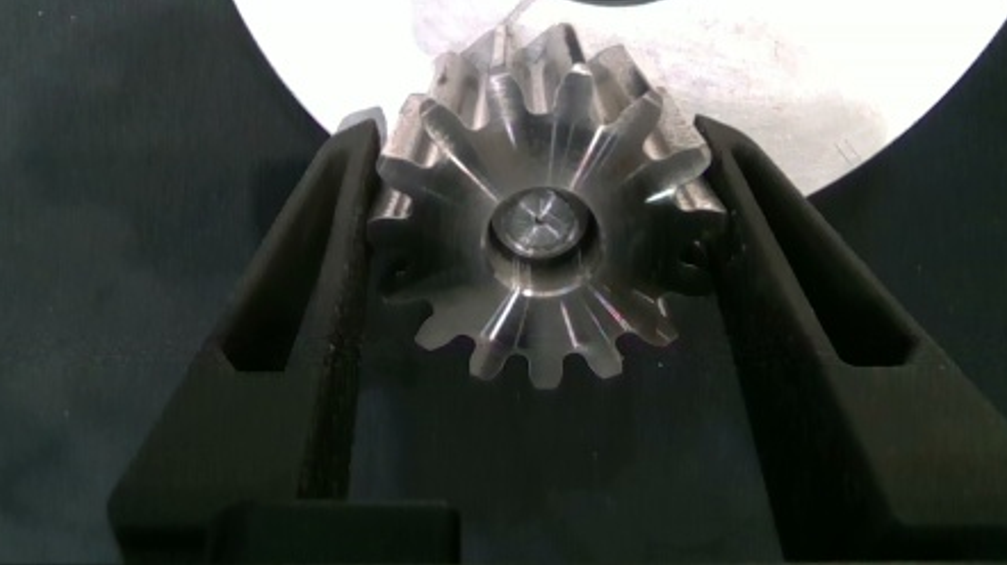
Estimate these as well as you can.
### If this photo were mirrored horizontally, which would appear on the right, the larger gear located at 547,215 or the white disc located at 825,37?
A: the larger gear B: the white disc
A: the larger gear

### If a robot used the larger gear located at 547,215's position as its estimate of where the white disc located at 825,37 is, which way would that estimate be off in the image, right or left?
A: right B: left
B: left

